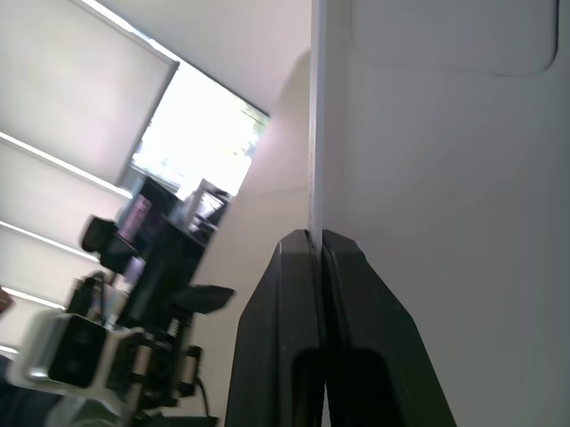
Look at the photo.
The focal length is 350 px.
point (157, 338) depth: 252 mm
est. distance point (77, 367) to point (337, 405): 215 mm
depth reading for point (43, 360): 207 mm
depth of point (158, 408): 247 mm
